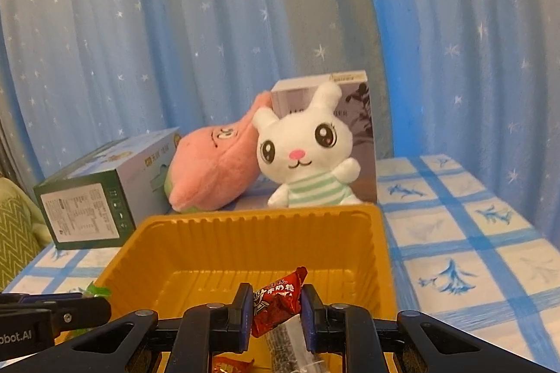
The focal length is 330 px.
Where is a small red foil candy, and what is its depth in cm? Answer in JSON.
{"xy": [275, 303], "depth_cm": 13.6}
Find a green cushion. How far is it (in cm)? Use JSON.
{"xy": [3, 255], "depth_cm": 84.5}
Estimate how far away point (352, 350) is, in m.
0.07
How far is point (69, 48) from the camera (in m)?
0.77
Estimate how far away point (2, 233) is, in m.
0.86
